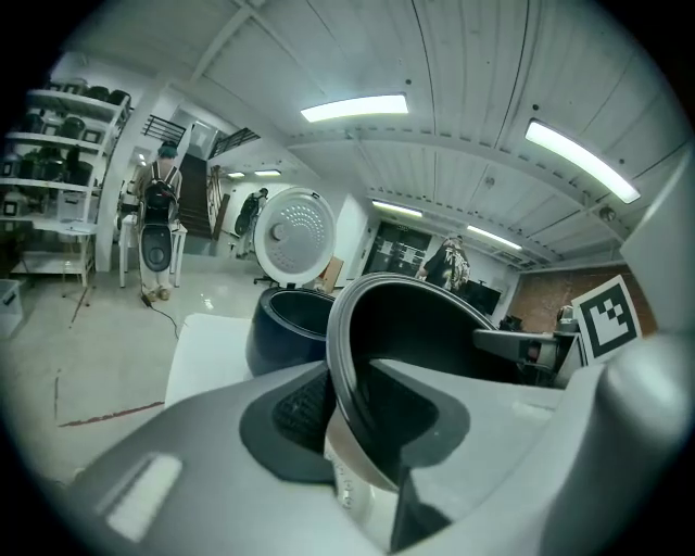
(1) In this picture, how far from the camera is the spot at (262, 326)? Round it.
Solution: Approximately 27 cm.
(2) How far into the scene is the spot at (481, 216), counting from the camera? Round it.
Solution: I'd estimate 278 cm.
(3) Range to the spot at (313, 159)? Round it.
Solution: Roughly 310 cm from the viewpoint.
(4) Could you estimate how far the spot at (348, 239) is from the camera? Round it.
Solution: Looks like 413 cm.
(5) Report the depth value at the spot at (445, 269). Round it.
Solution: That's 123 cm.
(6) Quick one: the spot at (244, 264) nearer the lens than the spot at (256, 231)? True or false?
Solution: false
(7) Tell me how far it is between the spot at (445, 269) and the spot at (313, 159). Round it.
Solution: My estimate is 357 cm.
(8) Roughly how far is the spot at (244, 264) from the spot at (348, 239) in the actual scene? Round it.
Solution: roughly 248 cm
